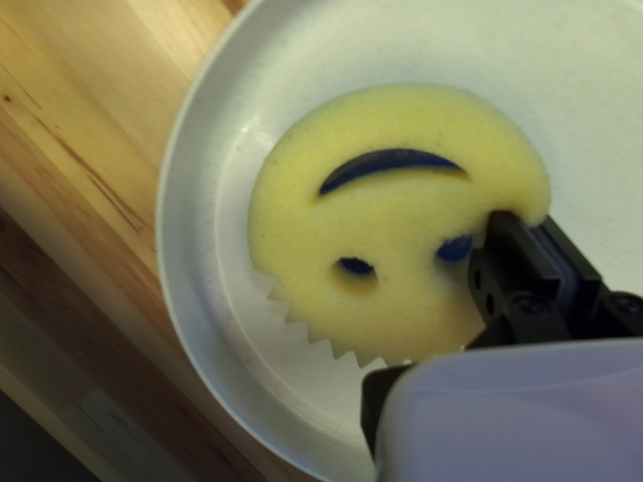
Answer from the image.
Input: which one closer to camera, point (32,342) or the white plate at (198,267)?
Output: the white plate at (198,267)
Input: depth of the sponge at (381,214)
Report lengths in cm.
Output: 15.5 centimeters
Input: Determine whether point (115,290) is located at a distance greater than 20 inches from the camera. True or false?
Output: false
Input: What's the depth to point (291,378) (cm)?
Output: 22.7 centimeters
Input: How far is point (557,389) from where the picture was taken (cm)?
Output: 7.0 centimeters
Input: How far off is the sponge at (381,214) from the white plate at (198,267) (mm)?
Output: 89 millimeters
